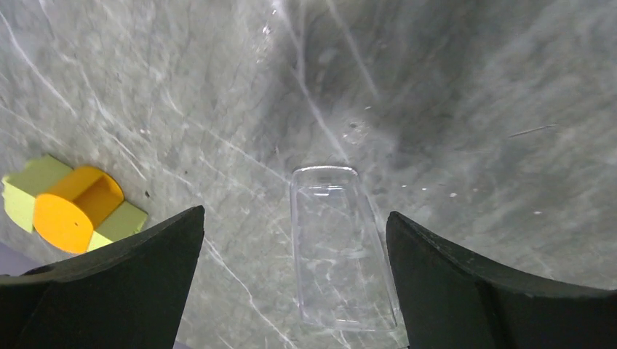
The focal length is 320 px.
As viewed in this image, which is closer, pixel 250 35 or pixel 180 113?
pixel 250 35

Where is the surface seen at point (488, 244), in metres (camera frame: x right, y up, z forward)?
(0.107, -0.040, 0.184)

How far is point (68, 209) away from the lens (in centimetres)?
19.7

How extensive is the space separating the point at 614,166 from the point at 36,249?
44.4cm

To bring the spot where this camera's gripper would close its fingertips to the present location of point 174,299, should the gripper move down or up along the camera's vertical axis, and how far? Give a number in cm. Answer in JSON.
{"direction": "down", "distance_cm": 2.8}

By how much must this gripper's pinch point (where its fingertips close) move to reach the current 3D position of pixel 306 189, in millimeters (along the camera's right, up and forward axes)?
(5, 10, 39)

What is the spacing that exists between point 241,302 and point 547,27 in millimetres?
282

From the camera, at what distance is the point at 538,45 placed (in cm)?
12.0

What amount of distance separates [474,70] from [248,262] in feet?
0.65

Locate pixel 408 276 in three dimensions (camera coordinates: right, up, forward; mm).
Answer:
(37, -36, 113)

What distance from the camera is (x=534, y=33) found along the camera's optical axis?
11.8cm

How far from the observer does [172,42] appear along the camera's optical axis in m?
0.15

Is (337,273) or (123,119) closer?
(123,119)

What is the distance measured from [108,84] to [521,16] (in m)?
0.20

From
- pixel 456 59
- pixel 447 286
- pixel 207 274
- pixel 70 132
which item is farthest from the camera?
pixel 207 274

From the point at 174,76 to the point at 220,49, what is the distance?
32mm

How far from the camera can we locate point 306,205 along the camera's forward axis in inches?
7.69

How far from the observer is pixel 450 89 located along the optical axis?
137mm

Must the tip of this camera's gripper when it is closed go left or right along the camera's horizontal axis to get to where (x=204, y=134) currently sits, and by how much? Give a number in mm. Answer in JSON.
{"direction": "left", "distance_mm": 53}

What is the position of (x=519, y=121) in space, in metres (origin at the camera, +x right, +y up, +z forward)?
(0.094, 0.025, 0.139)

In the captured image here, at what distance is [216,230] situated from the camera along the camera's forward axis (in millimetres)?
229

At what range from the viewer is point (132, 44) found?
0.15 meters

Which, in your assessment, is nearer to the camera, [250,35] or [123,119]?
[250,35]

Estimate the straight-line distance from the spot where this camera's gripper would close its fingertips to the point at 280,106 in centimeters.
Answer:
5.4

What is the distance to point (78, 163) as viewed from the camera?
0.22 metres

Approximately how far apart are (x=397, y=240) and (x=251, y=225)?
0.12m

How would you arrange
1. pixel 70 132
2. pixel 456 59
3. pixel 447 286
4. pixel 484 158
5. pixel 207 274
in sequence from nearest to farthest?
pixel 447 286 < pixel 456 59 < pixel 484 158 < pixel 70 132 < pixel 207 274
